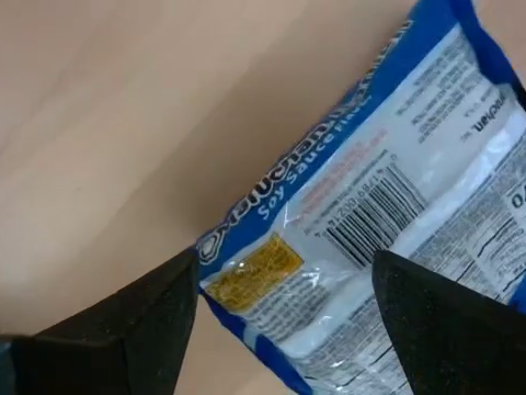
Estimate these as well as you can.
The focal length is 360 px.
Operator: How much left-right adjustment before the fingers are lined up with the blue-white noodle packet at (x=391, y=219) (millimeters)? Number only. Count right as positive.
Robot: 35
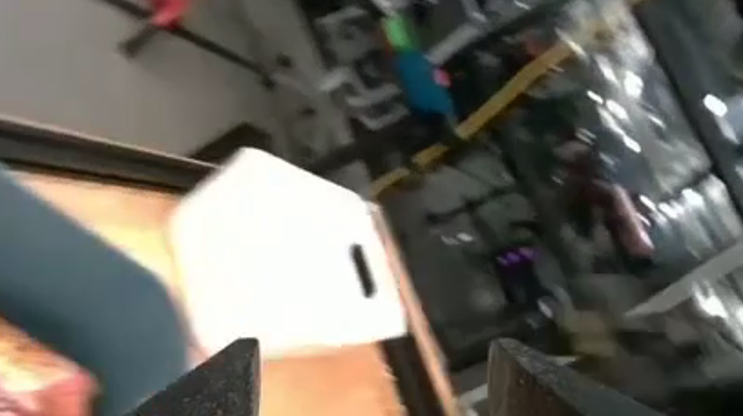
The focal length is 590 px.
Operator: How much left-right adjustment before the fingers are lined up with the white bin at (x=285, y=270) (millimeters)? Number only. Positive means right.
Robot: -32
